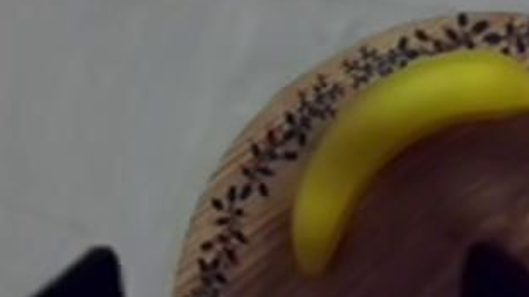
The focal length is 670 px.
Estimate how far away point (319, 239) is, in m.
0.31
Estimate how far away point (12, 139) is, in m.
0.41
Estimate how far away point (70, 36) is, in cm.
41.9
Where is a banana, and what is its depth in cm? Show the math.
Pixel: (459, 86)
Edges: (292, 210), (524, 70)
Size in the image = √((524 − 292)² + (210 − 70)²) = 271 px
True size ≈ 12.6 cm
Distance = focal length × true size / size in the image = 670 × 12.6 / 271 = 31.2 cm
